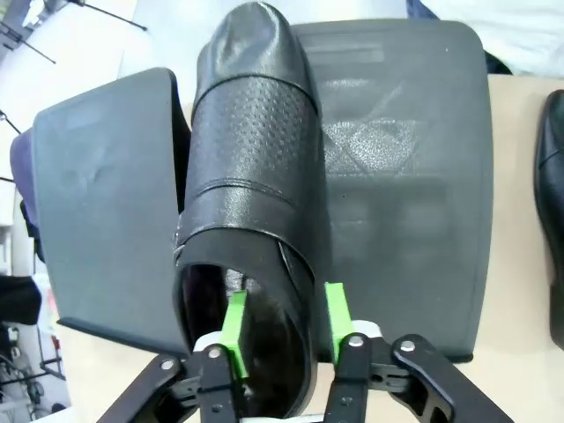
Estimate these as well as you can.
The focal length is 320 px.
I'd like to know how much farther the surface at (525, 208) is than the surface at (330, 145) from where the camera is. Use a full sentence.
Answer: Seen from the camera, the surface at (525, 208) lies further off than the surface at (330, 145) by about 4.4 cm.
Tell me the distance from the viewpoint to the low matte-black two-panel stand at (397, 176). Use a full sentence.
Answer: The distance between the lens and the low matte-black two-panel stand at (397, 176) is 20.3 cm.
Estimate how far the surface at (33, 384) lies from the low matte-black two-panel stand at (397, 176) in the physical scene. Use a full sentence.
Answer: Taking depth into account, the low matte-black two-panel stand at (397, 176) and the surface at (33, 384) are 281.8 cm apart.
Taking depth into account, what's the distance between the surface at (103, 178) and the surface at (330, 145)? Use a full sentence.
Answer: The surface at (103, 178) and the surface at (330, 145) sit about 20.1 cm from each other.
